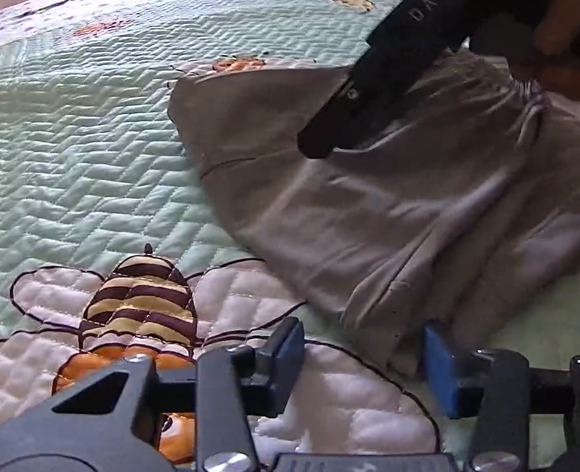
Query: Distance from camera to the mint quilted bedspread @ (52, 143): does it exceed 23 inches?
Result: no
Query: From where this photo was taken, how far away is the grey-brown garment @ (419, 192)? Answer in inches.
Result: 8.8 inches
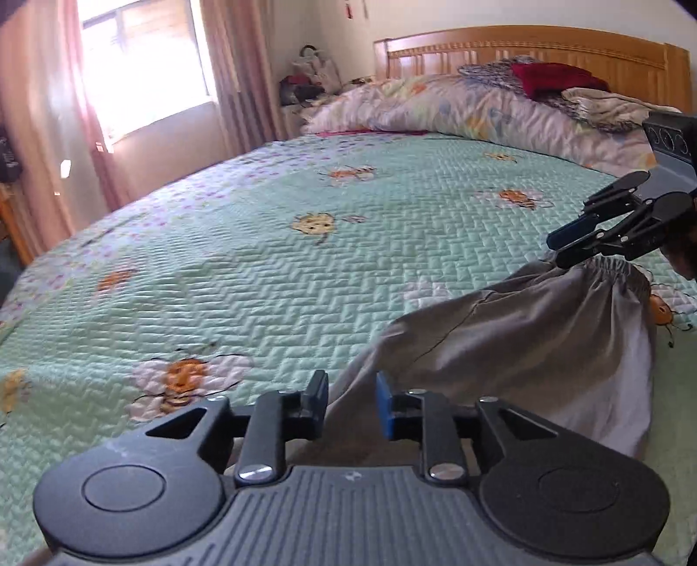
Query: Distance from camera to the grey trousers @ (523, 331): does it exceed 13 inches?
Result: no
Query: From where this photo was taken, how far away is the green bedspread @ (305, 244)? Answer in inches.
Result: 18.5 inches
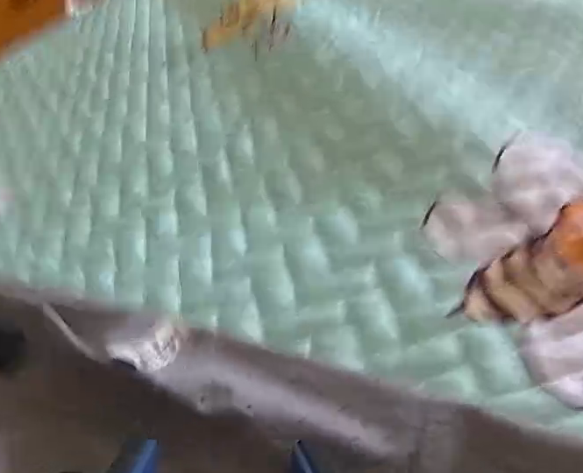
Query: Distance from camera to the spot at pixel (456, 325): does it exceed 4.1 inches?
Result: yes
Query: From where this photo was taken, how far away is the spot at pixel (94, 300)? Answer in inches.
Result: 9.6 inches
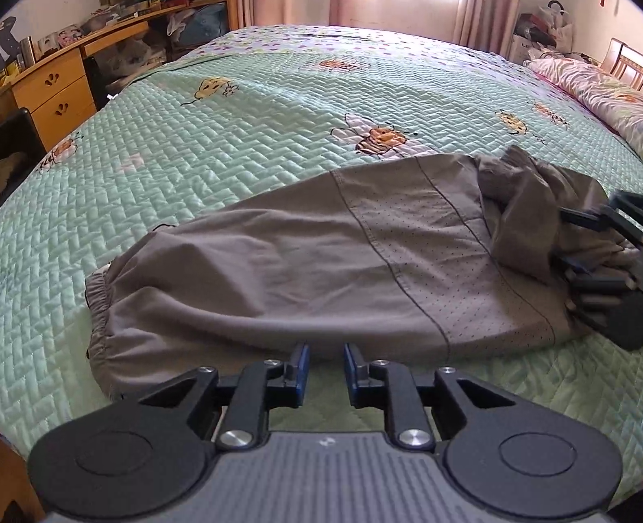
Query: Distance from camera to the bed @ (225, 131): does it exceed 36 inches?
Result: no
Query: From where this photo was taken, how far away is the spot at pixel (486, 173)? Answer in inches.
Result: 9.8 inches
